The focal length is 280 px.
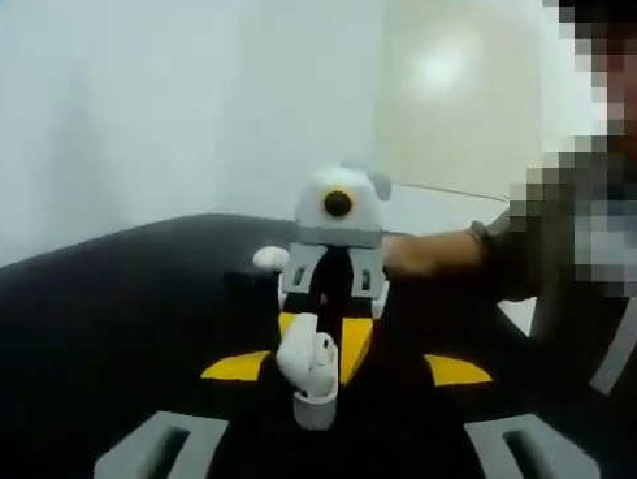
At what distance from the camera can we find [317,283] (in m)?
0.220

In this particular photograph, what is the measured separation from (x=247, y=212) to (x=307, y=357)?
791mm

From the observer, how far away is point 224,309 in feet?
0.800

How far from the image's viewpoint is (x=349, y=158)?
2.543ft

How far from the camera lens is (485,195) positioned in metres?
0.727

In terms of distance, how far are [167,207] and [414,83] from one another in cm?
79.2

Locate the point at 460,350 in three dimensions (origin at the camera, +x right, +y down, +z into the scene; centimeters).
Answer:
(11.3, 9.2, 18.8)

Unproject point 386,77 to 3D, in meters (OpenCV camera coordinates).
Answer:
(0.192, -0.479, 0.694)

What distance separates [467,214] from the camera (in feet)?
2.481

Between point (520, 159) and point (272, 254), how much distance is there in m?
0.809

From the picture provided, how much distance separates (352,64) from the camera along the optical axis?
70.1 centimetres

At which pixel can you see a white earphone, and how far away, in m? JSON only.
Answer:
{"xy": [308, 359], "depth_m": 0.113}

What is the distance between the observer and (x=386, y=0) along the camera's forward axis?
0.619m

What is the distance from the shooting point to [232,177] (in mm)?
841

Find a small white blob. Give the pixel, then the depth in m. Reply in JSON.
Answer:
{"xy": [272, 258], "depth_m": 0.361}

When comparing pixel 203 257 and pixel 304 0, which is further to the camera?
pixel 304 0

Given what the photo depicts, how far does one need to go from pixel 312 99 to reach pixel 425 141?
1.178 ft

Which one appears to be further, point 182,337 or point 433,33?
point 433,33

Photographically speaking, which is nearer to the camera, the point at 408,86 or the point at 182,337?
the point at 182,337

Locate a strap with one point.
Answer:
(625, 339)
